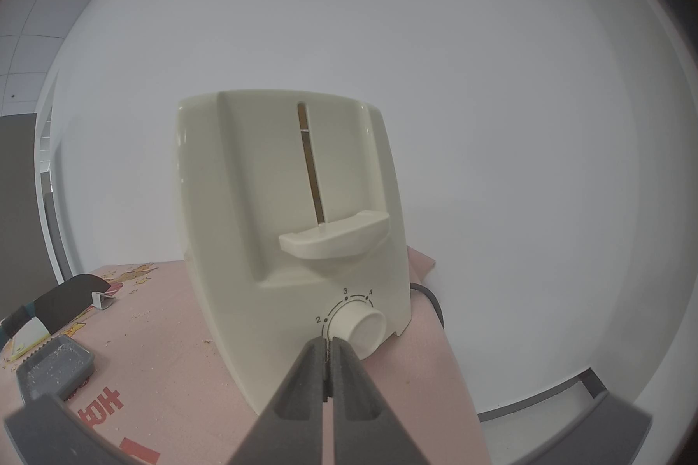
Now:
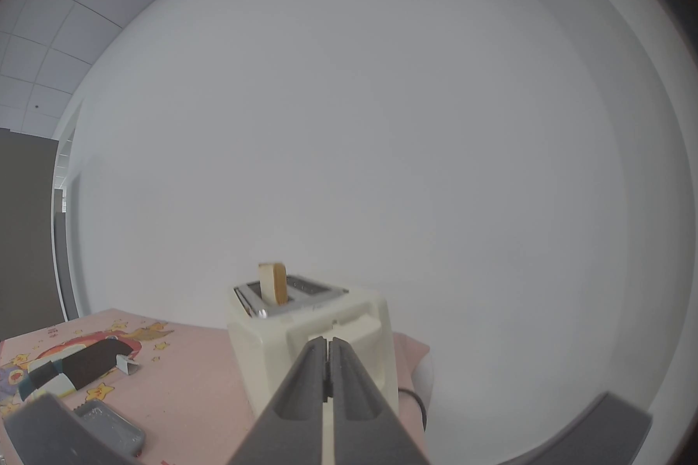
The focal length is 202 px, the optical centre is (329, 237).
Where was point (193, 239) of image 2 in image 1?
[171, 163]
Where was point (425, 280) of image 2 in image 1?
[428, 177]
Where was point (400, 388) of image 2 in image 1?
[412, 285]
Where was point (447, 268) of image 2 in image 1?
[452, 164]
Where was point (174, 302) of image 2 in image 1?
[157, 239]
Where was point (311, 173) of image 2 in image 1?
[292, 68]
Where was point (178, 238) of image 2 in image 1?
[155, 168]
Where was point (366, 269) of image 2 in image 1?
hidden
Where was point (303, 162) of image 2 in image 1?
[283, 59]
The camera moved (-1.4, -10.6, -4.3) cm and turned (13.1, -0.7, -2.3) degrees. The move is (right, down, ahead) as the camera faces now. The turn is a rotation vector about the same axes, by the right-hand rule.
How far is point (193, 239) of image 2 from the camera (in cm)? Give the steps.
Match in image 1: (171, 163)
Lens distortion: too large to triangulate
Estimated depth ~ 48.0 cm
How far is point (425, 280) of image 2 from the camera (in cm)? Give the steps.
Match in image 1: (428, 177)
Lens distortion: too large to triangulate
Estimated depth ~ 36.9 cm
